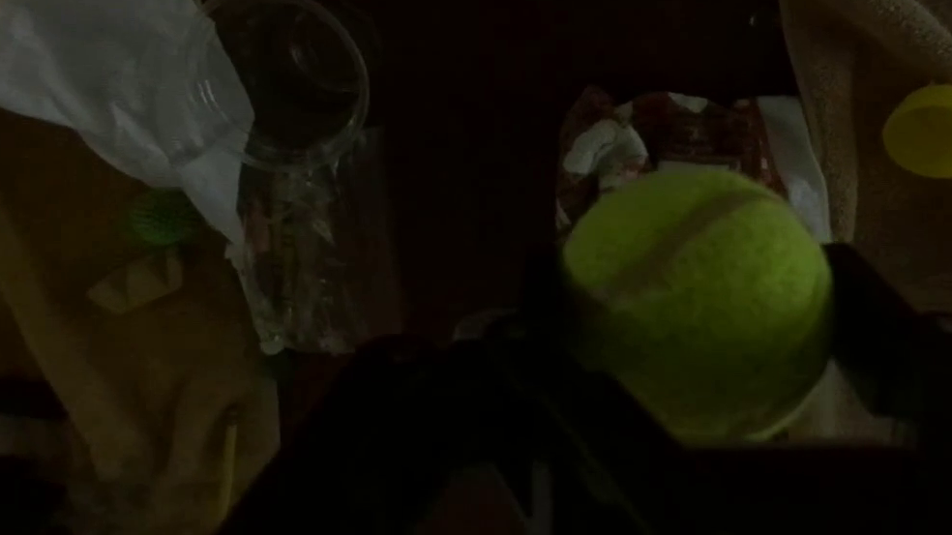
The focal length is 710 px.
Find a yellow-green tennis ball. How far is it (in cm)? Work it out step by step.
Position in the image: (696, 262)
Edge pixels: (592, 209), (814, 385)
Apparent size = √((814 − 592)² + (385 − 209)²) = 283 px
Actual size ≈ 5.7 cm
Distance from the camera = focal length × actual size ÷ apparent size = 710 × 5.7 ÷ 283 = 14.3 cm
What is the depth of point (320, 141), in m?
0.464
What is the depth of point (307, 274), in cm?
47.8
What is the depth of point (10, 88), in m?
0.410
